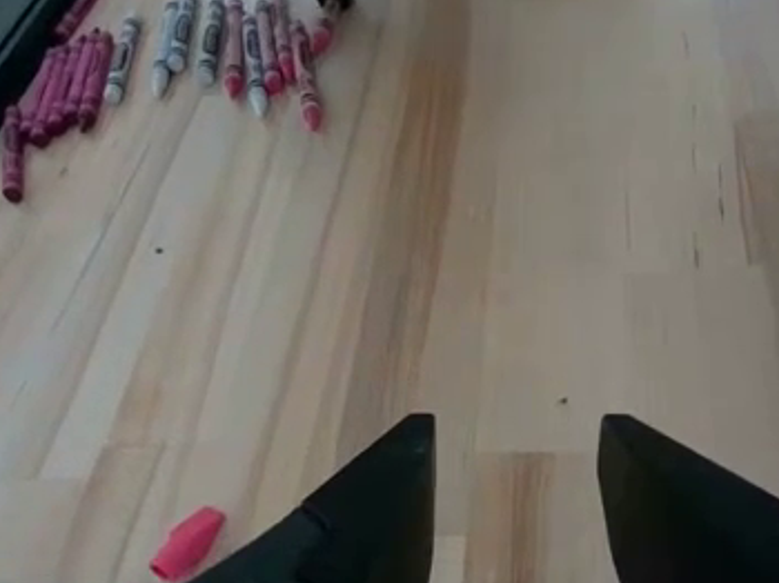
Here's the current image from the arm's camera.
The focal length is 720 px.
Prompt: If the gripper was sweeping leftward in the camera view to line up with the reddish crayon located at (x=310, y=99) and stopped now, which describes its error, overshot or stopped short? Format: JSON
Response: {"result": "stopped short"}

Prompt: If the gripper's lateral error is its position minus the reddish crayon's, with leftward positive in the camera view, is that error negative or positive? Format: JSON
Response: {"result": "negative"}

